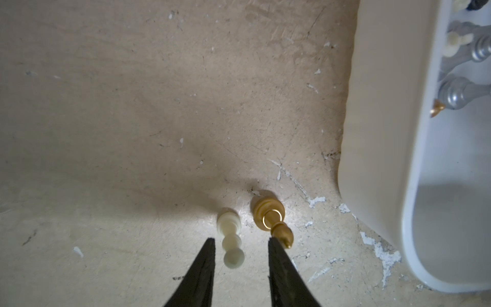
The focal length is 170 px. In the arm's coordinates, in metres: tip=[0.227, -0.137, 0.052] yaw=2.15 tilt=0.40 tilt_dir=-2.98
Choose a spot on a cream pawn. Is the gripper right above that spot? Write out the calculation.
Cream pawn: at (229, 219)
Spot straight below the gripper: (235, 215)
Gap right in the picture ≈ -0.006 m
Gap up in the picture ≈ -0.001 m
Picture right, in the arm's axes = (cos(yaw), sin(yaw)) = (cos(2.15), sin(2.15)) = (-0.547, 0.837)
Picture up, in the arm's axes = (-sin(yaw), cos(yaw)) = (-0.837, -0.547)
Move = gap right × picture right + gap up × picture up = -0.006 × (-0.547, 0.837) + (-0.001) × (-0.837, -0.547) = (0.004, -0.004) m
New position = tip + move = (0.227, -0.137) + (0.004, -0.004) = (0.231, -0.141) m
Distance to move = √(0.004² + (-0.004)²) = 0.006 m
Lined up (within 0.02 m)? 0.006 < 0.02, so yes
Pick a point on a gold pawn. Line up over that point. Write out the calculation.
Gold pawn: at (267, 212)
Spot straight below the gripper: (235, 215)
Gap right in the picture ≈ 0.023 m
Gap up in the picture ≈ 0.004 m
Picture right, in the arm's axes = (cos(yaw), sin(yaw)) = (cos(2.15), sin(2.15)) = (-0.547, 0.837)
Picture up, in the arm's axes = (-sin(yaw), cos(yaw)) = (-0.837, -0.547)
Move = gap right × picture right + gap up × picture up = 0.023 × (-0.547, 0.837) + 0.004 × (-0.837, -0.547) = (-0.016, 0.017) m
New position = tip + move = (0.227, -0.137) + (-0.016, 0.017) = (0.211, -0.120) m
Distance to move = √((-0.016)² + 0.017²) = 0.023 m
Lined up already (within 0.02 m)? 0.023 ≥ 0.02, so no
